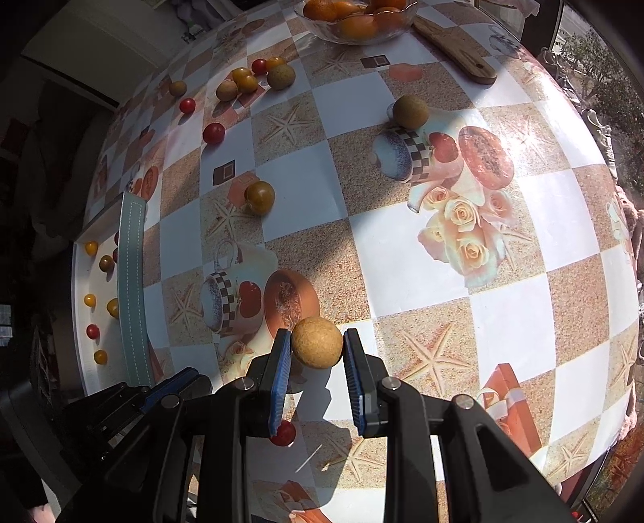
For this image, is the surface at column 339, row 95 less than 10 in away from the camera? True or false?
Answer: true
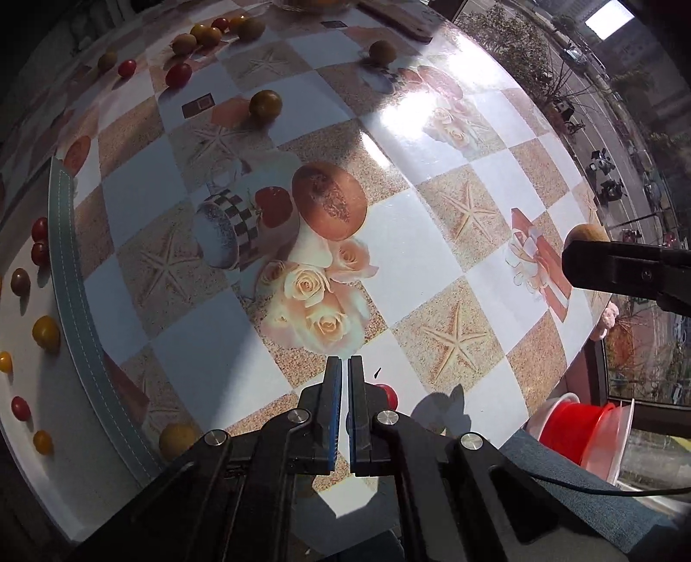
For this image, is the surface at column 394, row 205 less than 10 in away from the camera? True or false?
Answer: true
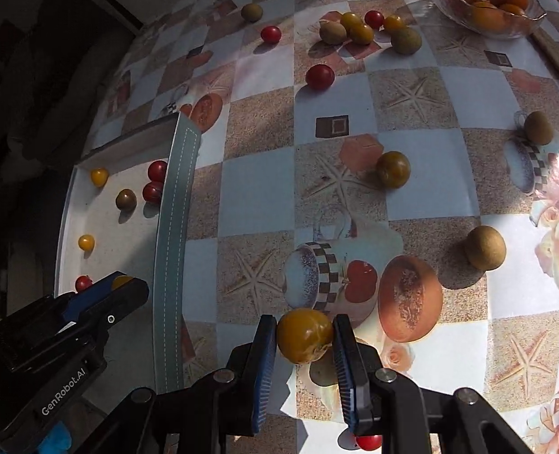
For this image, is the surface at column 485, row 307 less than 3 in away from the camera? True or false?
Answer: false
